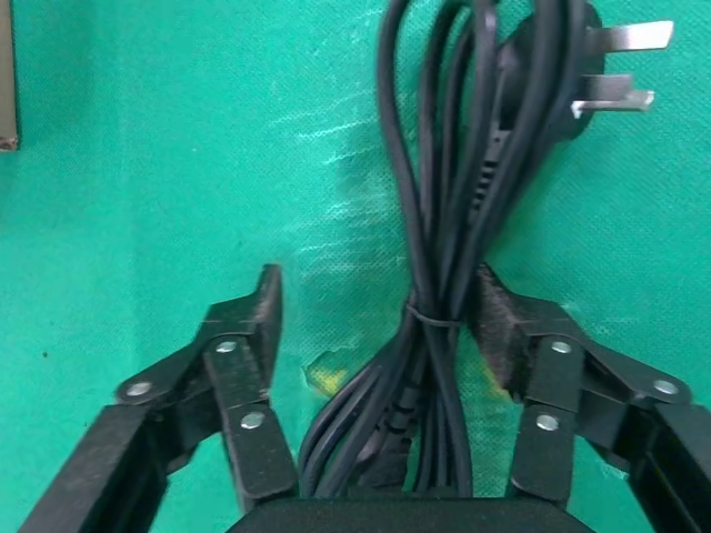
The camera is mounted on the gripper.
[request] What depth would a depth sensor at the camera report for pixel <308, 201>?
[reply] About 172 mm
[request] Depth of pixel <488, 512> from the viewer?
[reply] About 70 mm
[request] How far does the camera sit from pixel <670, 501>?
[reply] About 91 mm
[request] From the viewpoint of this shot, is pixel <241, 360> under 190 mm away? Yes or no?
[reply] Yes
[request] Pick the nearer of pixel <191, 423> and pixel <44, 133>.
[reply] Pixel <191, 423>
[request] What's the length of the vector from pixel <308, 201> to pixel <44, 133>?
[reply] About 125 mm
